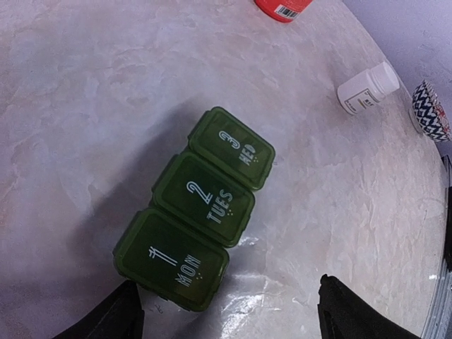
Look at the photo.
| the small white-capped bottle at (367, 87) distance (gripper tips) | 0.205 m |
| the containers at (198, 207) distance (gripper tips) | 0.038 m |
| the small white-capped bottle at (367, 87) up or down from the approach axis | up |
